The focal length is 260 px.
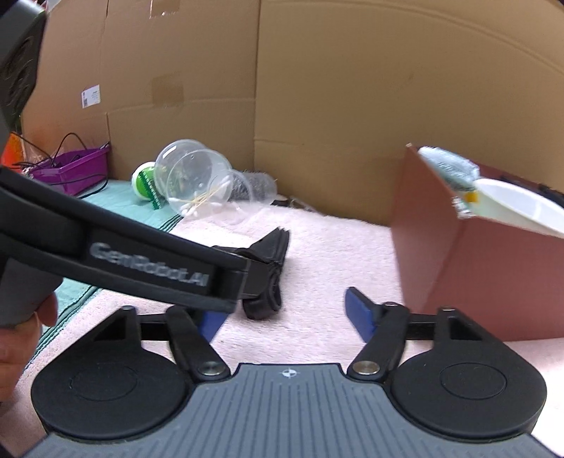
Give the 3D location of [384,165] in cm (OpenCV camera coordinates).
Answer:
(13.0, -8.7, 33.7)

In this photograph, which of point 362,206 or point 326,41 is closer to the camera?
point 326,41

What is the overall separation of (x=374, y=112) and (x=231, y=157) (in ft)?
0.743

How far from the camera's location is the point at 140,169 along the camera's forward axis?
357mm

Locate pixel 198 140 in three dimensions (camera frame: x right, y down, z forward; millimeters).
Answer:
(-147, -146, 400)

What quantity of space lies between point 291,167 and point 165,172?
177 millimetres

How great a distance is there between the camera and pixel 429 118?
288 millimetres

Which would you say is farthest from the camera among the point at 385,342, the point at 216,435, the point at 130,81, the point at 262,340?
the point at 130,81

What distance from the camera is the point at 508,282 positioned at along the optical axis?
5.11 inches

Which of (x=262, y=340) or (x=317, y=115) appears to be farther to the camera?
(x=317, y=115)

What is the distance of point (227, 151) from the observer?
0.398m

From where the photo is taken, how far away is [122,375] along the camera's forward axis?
47mm

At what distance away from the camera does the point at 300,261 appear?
26.1 centimetres

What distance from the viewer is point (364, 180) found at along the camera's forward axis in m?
0.355

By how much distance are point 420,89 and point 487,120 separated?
0.105 meters

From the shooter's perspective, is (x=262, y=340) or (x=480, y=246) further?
(x=262, y=340)

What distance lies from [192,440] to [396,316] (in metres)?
0.077

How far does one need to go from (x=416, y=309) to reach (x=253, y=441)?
172mm

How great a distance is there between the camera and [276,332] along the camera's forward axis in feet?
0.599

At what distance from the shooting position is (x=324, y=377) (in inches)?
2.16

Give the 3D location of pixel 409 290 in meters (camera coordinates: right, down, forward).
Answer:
(0.102, 0.051, 0.203)

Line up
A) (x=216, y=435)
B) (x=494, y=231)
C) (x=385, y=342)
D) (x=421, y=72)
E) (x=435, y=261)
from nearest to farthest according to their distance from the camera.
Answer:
(x=216, y=435) → (x=385, y=342) → (x=494, y=231) → (x=435, y=261) → (x=421, y=72)

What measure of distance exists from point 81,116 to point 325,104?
54.5cm
